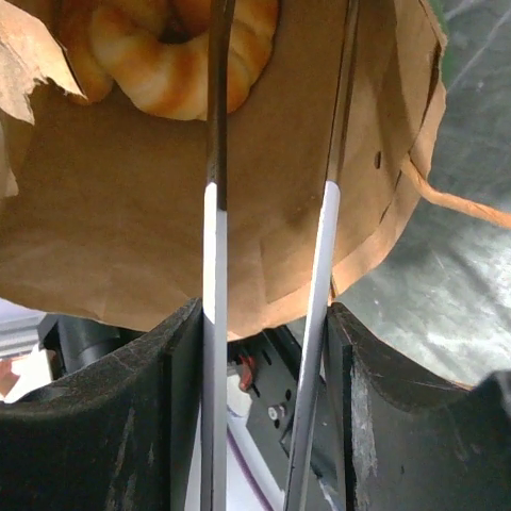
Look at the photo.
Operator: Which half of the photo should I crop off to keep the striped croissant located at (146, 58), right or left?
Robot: Right.
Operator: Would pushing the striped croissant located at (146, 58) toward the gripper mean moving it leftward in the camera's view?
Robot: No.
